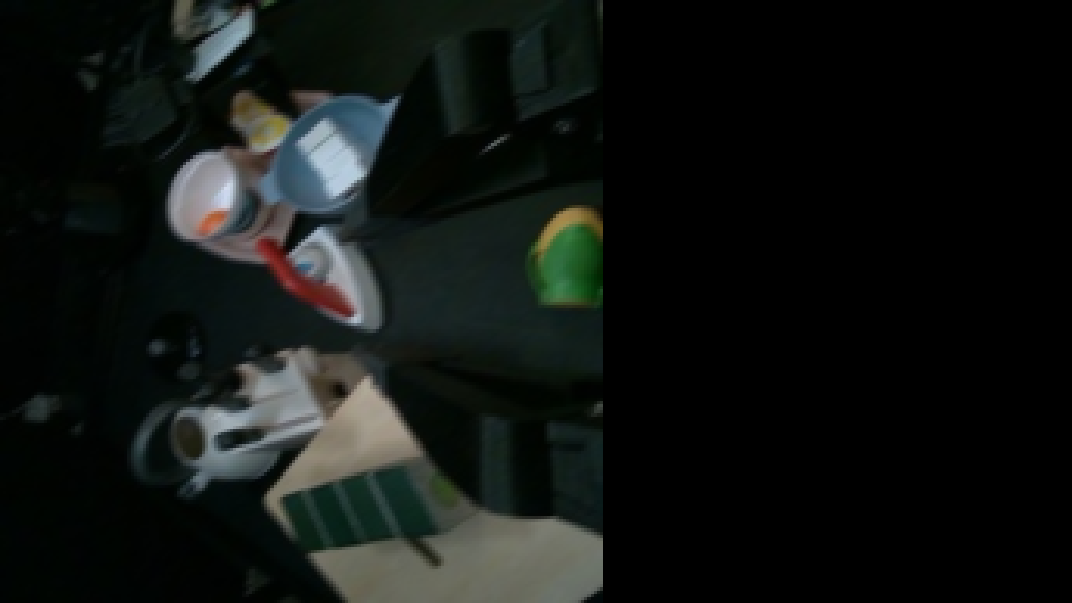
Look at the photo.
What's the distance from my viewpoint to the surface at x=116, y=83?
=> Around 0.714 meters.
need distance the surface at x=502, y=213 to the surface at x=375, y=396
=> Around 0.186 meters.
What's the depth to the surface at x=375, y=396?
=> Around 0.283 meters.
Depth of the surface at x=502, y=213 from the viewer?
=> Around 0.333 meters.
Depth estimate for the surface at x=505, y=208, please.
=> Around 0.332 meters.
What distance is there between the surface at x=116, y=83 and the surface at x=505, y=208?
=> Around 0.657 meters.
